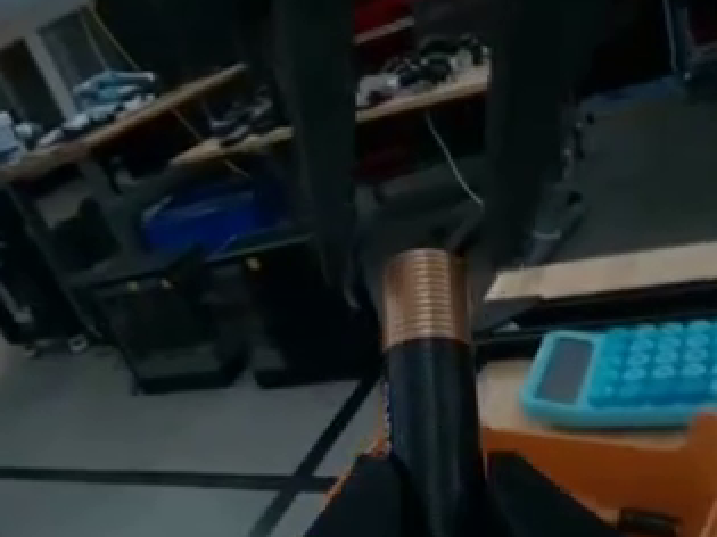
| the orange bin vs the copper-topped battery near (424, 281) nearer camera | the copper-topped battery |
